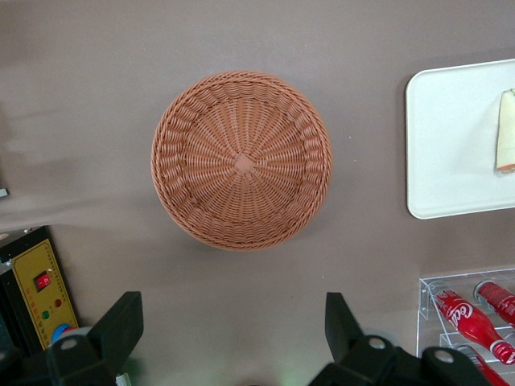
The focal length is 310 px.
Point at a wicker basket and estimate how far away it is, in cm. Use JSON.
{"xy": [242, 160], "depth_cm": 54.8}
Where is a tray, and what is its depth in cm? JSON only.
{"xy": [453, 102], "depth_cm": 54.5}
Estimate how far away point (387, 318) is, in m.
0.645
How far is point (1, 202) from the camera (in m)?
0.568
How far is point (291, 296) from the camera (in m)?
0.628
